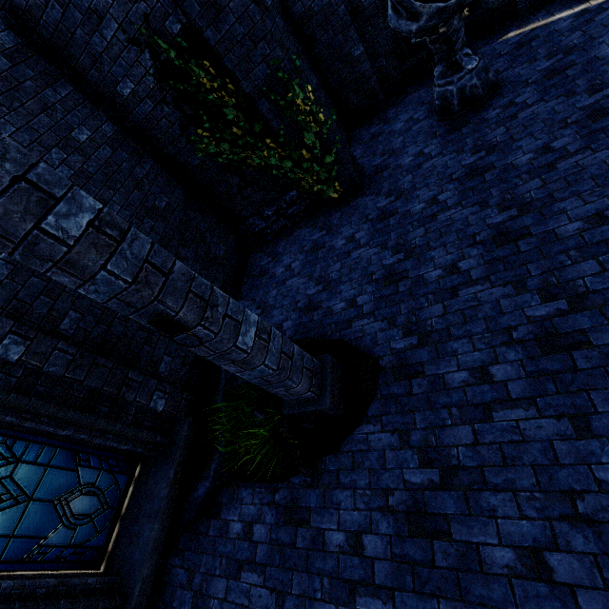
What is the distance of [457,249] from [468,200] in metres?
0.93

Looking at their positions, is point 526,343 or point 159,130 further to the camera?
point 159,130

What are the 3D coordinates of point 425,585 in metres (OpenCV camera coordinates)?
(1.02, 2.37, 2.56)

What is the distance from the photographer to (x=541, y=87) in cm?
485

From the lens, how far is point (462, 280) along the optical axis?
12.7 feet

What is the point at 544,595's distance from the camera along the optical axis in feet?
7.11

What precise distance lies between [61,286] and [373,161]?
245 inches

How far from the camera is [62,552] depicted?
3.73 metres

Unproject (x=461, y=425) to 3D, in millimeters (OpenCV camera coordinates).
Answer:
(1566, 1206, 3027)

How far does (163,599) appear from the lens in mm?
4000

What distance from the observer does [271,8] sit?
584 centimetres

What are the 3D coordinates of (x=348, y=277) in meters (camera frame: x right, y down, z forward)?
(0.75, -0.46, 5.18)

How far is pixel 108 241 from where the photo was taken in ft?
6.77

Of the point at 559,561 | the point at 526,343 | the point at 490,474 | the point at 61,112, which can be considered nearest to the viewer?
the point at 559,561

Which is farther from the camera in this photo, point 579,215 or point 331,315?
point 331,315

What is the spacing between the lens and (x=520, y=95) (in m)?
5.04

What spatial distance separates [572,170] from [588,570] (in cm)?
410

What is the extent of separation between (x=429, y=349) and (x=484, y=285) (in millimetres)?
1015

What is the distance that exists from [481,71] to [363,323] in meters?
4.95

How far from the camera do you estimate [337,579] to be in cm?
297

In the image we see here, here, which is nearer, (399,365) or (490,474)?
(490,474)

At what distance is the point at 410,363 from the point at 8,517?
4.96m

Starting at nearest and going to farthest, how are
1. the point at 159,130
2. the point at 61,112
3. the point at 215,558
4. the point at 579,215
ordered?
1. the point at 579,215
2. the point at 215,558
3. the point at 61,112
4. the point at 159,130
